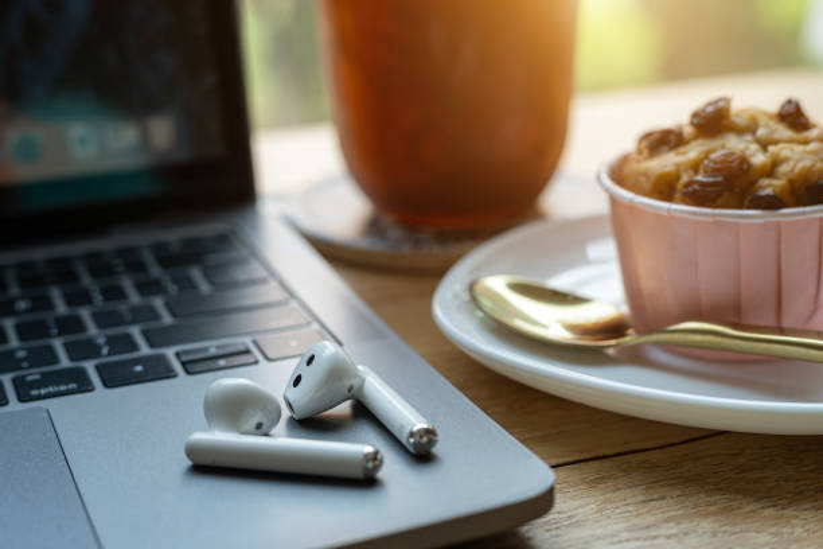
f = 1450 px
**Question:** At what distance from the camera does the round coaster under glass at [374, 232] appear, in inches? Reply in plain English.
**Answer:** The camera sees the round coaster under glass at [374, 232] at a depth of 17.6 inches.

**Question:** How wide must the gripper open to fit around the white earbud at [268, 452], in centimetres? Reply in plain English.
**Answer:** The width across the white earbud at [268, 452] works out to 1.5 centimetres.

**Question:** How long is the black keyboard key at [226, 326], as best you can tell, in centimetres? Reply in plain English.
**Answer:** The actual length of the black keyboard key at [226, 326] is close to 4.0 centimetres.

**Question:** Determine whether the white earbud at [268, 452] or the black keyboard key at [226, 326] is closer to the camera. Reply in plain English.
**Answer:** Comparing the white earbud at [268, 452] and the black keyboard key at [226, 326], the smaller distance from the camera belongs to the white earbud.

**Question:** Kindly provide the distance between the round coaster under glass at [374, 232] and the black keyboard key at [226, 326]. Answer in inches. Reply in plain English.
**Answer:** Going straight from the round coaster under glass at [374, 232] to the black keyboard key at [226, 326] covers 3.7 inches.

